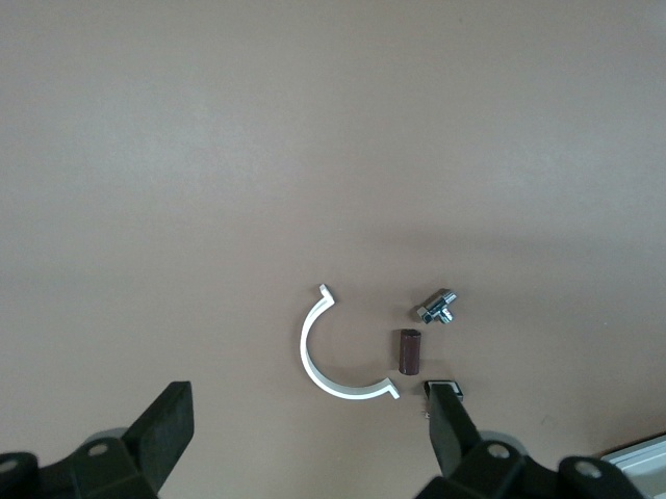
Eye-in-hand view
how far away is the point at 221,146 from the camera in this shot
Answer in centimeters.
54.3

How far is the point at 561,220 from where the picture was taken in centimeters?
57.9

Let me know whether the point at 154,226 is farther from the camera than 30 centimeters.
Yes.

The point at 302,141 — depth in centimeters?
54.7

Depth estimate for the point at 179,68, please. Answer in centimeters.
52.5

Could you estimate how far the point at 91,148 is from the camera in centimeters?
53.7

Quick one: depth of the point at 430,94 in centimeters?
54.3

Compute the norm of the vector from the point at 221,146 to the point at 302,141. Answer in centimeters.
11.0

